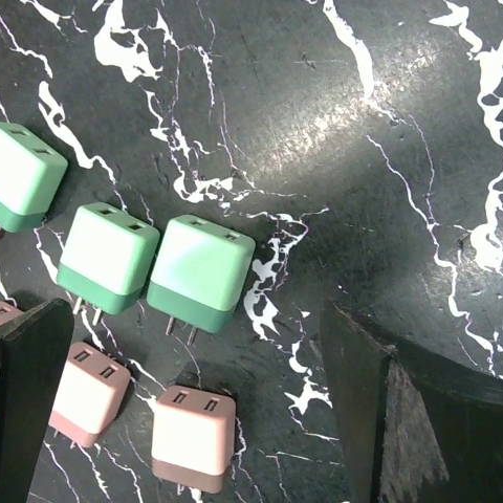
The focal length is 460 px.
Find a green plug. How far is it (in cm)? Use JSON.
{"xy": [204, 256], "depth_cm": 20.8}
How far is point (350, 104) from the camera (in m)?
0.197
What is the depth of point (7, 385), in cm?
10.4
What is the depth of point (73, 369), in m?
0.250
